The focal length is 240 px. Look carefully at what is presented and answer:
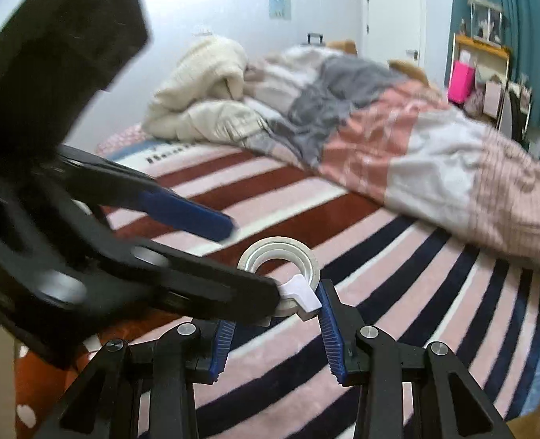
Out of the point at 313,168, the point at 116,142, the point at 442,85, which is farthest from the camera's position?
the point at 442,85

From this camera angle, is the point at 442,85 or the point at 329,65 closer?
the point at 329,65

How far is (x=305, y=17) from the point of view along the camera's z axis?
1.956m

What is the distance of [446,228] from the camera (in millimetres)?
341

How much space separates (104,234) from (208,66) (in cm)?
68.0

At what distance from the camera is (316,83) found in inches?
22.69

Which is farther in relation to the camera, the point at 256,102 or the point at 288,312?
the point at 256,102

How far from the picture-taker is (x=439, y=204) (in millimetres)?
337

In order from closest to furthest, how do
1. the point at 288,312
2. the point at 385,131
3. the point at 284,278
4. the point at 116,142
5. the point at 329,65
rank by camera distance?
the point at 288,312
the point at 284,278
the point at 385,131
the point at 329,65
the point at 116,142

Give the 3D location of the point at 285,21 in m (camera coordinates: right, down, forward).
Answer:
(0.148, -2.035, 1.895)

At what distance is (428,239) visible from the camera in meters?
0.351

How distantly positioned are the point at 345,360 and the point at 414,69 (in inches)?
29.88

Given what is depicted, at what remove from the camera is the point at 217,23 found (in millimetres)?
1633

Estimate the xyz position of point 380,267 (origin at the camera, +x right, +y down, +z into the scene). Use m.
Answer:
(0.153, 0.065, 0.309)

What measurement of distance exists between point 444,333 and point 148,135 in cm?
92.1

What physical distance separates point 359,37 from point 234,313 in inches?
139.49

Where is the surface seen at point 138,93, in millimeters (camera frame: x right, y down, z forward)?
(-1117, -1067, 1657)

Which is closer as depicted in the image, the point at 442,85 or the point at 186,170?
the point at 186,170

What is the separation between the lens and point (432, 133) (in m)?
0.374

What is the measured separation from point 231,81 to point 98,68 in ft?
2.031

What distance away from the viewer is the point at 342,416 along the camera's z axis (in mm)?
165

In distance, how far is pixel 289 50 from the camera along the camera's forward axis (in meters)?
0.605

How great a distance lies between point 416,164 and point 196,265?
0.424 metres
